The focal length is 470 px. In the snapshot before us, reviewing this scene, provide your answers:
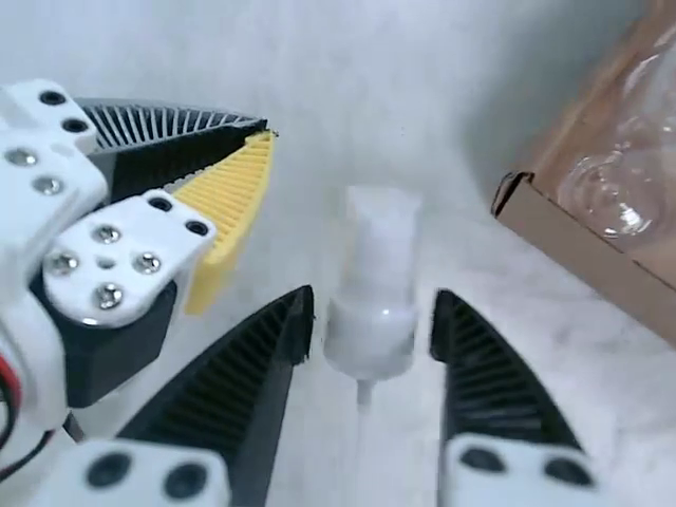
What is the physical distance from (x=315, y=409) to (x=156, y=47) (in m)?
0.19

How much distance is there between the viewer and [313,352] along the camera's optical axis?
0.20 meters

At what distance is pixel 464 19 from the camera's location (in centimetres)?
22.1

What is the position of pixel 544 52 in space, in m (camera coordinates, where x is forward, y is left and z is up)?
(0.212, -0.087, 0.089)

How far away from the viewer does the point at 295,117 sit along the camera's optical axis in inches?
8.67

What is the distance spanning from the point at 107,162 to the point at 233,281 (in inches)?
3.16

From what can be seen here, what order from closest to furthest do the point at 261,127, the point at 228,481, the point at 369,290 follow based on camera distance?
the point at 228,481 → the point at 369,290 → the point at 261,127

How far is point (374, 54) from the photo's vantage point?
222mm

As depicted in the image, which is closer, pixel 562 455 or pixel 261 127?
pixel 562 455

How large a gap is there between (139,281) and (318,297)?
100mm

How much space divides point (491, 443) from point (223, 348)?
59mm

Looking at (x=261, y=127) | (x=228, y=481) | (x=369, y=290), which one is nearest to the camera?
(x=228, y=481)

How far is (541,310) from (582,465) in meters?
0.12

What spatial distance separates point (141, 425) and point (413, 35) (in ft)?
0.66

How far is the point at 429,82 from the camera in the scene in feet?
0.71

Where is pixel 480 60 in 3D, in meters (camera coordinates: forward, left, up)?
(0.215, -0.060, 0.087)

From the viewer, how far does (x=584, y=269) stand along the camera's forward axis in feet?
0.60

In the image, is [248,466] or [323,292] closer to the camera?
[248,466]

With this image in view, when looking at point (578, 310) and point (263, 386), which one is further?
point (578, 310)

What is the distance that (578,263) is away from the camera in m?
0.18

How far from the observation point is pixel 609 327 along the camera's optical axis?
182 mm

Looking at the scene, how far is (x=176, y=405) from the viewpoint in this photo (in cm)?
9.1

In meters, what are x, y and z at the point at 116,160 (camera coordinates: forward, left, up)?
(0.140, 0.068, 0.028)
